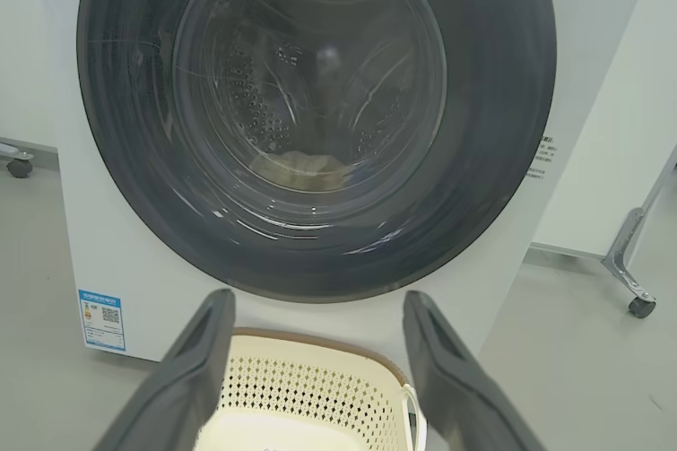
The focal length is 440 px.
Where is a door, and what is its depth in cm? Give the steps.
Pixel: (497, 106)
Opposite edges: (87, 114), (548, 114)
Span in pixels = 548 − 87 = 461 px
Real span ≈ 46.4 cm
Depth = focal length × real span / span in pixels = 440 × 46.4 / 461 = 44.3 cm
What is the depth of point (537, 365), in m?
0.874
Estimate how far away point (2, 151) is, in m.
1.285
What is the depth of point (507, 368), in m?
0.844
